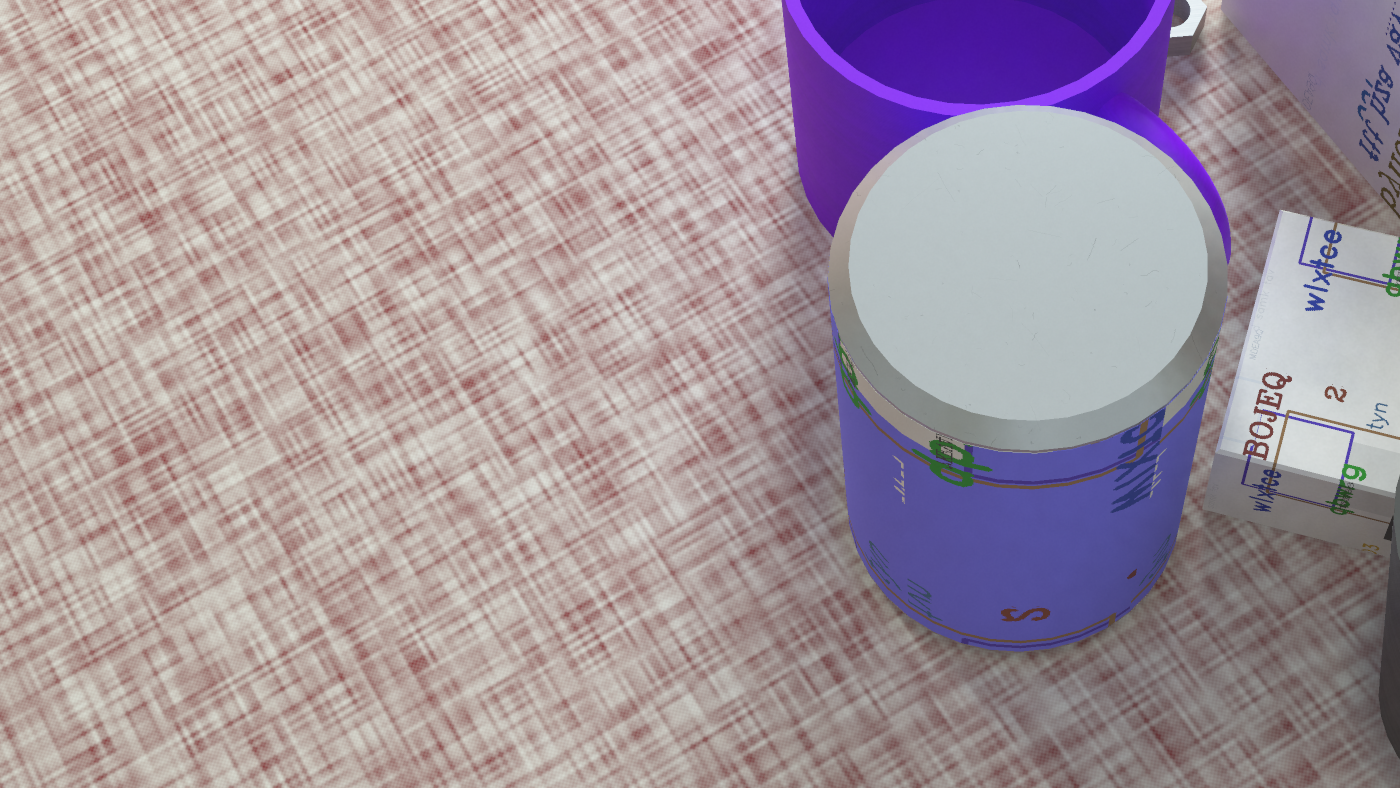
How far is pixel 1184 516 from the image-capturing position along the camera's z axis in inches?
21.46

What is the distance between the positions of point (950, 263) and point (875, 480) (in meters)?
0.054

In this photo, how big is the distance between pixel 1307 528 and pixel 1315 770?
0.177 feet

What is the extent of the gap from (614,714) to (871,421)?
110 mm

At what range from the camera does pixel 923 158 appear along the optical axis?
1.523 ft

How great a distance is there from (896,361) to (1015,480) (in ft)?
0.105

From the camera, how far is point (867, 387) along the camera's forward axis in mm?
452

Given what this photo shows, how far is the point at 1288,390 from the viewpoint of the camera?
0.523 metres

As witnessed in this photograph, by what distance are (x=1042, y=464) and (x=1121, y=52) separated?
11.0cm

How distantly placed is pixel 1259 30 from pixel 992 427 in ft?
0.644

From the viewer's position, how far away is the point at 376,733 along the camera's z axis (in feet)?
1.768

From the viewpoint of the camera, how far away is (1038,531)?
47.1 cm

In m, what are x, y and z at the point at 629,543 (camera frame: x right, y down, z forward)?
(-0.016, 0.034, 0.554)

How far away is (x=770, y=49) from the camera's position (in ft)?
2.007

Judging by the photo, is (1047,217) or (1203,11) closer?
(1047,217)

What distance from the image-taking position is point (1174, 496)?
495 millimetres

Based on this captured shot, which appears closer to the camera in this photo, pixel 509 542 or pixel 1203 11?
pixel 509 542

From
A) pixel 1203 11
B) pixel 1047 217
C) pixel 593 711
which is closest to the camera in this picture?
pixel 1047 217

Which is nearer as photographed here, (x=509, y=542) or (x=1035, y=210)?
(x=1035, y=210)

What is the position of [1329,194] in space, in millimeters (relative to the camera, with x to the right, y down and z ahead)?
(149, -47, 579)

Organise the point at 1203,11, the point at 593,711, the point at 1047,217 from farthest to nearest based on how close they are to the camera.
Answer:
the point at 1203,11 → the point at 593,711 → the point at 1047,217

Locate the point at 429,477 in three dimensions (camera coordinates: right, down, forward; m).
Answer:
(-0.063, 0.019, 0.566)

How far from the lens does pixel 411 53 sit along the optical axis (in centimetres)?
62.1
